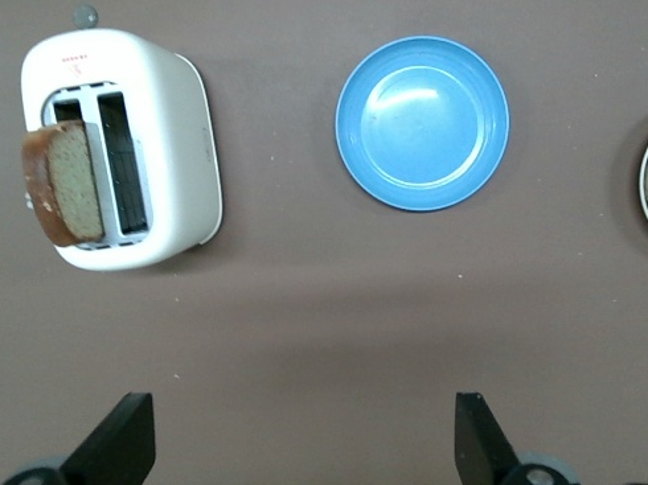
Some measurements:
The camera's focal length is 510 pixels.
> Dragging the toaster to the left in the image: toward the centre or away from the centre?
away from the centre
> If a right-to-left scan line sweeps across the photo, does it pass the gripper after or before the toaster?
before
